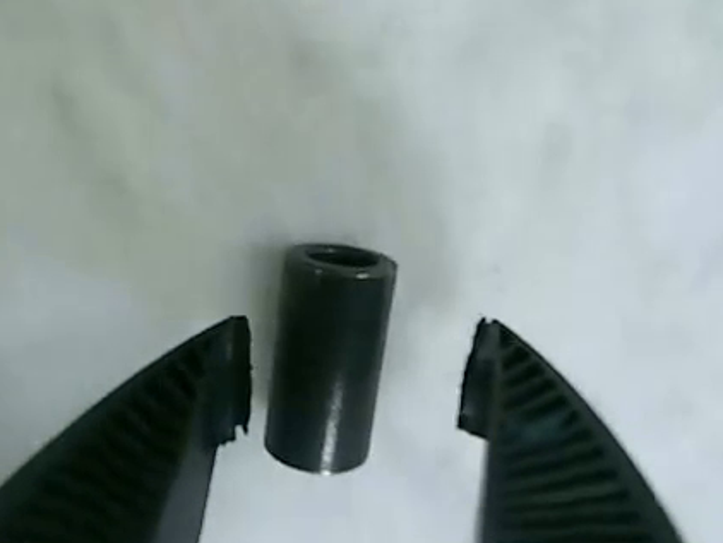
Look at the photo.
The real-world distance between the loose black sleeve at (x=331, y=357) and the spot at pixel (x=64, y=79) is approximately 6.3 cm.
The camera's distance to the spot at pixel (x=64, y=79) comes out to 12.5 cm.
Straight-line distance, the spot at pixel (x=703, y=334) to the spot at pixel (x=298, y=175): 7.9 cm.
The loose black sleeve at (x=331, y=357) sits 12.2 cm from the camera.
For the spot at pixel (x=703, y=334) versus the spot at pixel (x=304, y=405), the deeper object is the spot at pixel (x=703, y=334).
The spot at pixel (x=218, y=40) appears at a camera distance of 12.6 cm.
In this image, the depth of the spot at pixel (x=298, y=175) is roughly 13.2 cm.
